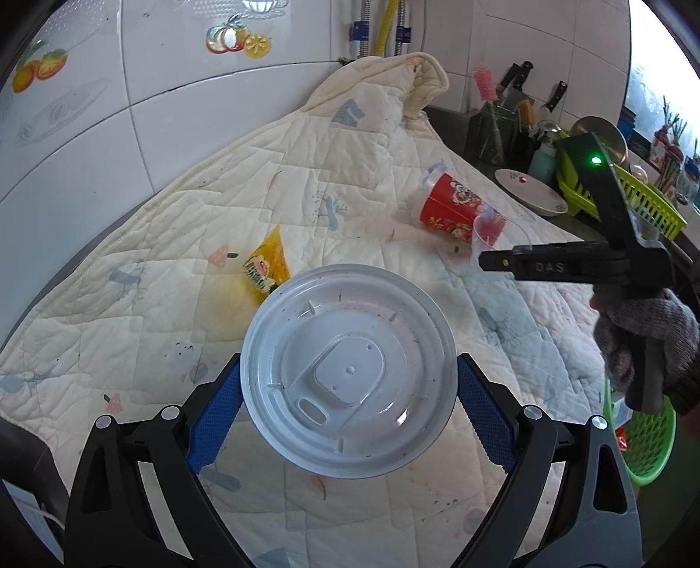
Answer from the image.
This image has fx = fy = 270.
How much further away from here is the cream quilted cloth at (153,306) than the round white plastic lidded container at (350,372)? A rough figure will do. Say it as you would aloud.

One hundred thirteen millimetres.

How far does the camera sit from the red printed cup at (451,210)? A rough figure will do. Say it as you would aloud.

Three hundred fourteen millimetres.

Say the depth of the yellow snack wrapper at (267,267). A rough figure will do. Say it as you would aloud.

Two hundred thirty-eight millimetres.

depth of the surface at (368,348)
A rough figure will do. Say it as you would aloud.

One hundred seventeen millimetres.

how far away is the surface at (393,344) from the camera in this shot
A rough figure will do. Say it as you would aloud.

One hundred nineteen millimetres.

How far into the scene is the surface at (293,174), counting from the camera? A rough figure will do. Say it as you would aloud.

Three hundred twenty-seven millimetres.

Check whether the distance from the camera to the surface at (161,316) is below 500 millimetres. Write 1 for yes and 0 for no.

1

Between the surface at (384,418) and the surface at (406,177), which is nearer the lens?

The surface at (384,418).

